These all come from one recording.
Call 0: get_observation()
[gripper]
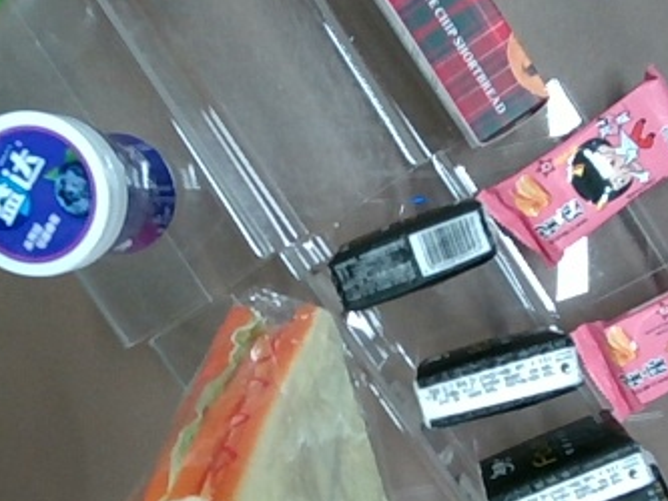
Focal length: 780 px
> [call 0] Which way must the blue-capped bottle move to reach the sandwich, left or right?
right
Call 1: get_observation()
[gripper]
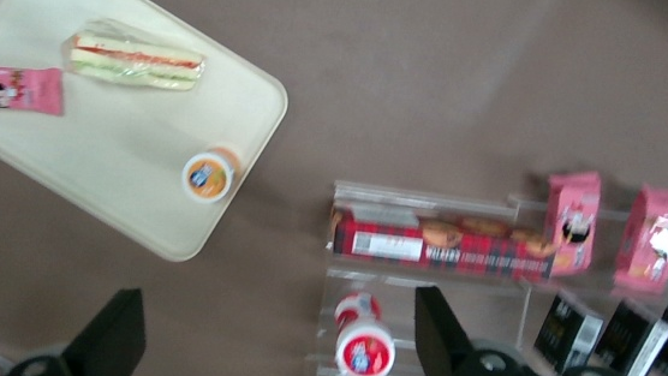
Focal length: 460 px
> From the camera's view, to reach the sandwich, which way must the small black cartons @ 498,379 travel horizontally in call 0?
left
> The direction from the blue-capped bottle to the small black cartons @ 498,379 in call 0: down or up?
down
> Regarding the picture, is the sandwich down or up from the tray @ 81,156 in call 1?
up
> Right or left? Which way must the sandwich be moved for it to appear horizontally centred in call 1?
right
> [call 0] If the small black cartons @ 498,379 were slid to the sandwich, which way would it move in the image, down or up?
down
